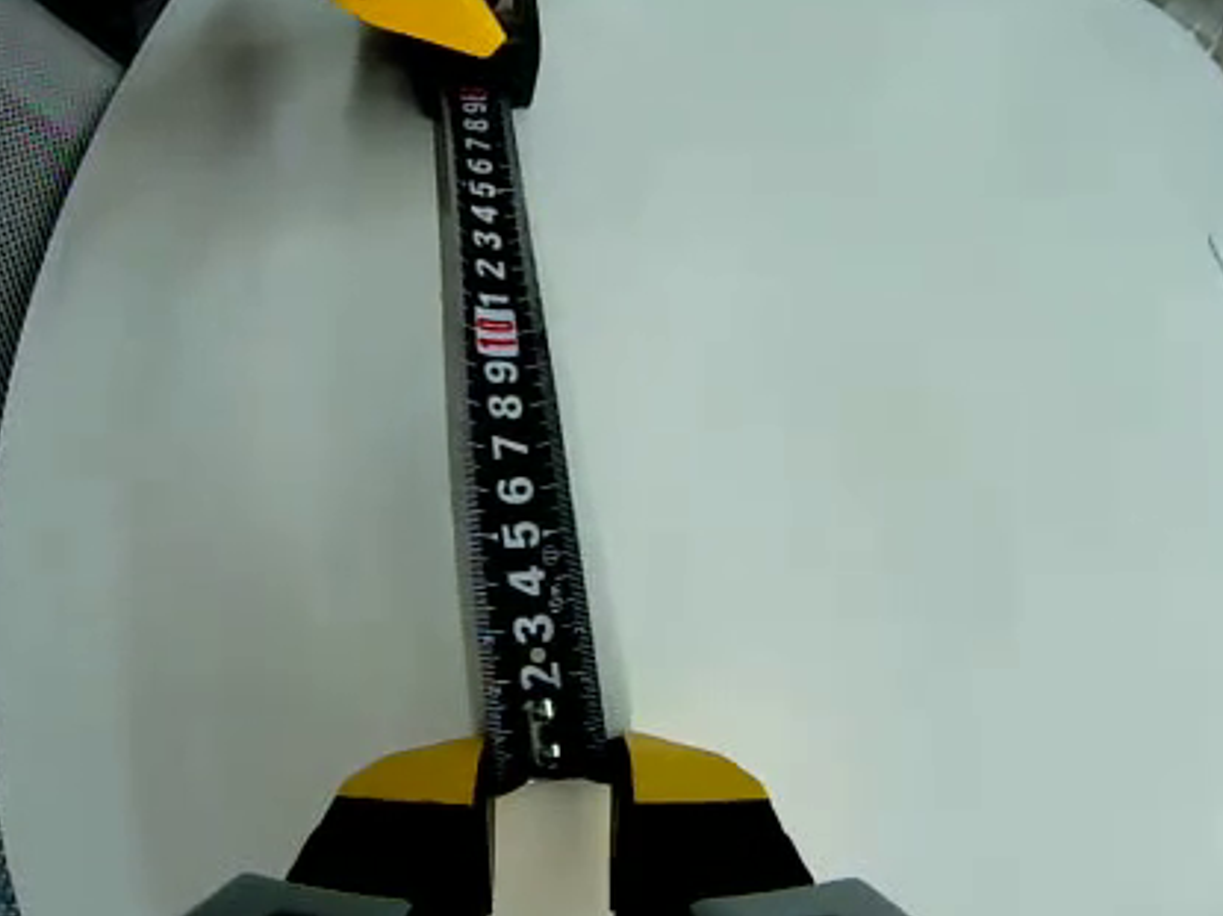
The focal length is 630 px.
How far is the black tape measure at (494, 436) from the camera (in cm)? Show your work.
True span ~ 2.2 cm
Edge pixels: (455, 442), (558, 428)
Apparent span = sqrt((558 - 455)**2 + (442 - 428)**2) = 104 px
Depth = focal length * true span / apparent span = 630 * 2.2 / 104 = 13.3 cm
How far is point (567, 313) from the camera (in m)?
0.160
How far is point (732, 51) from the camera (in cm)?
20.0
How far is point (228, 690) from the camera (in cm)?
12.7
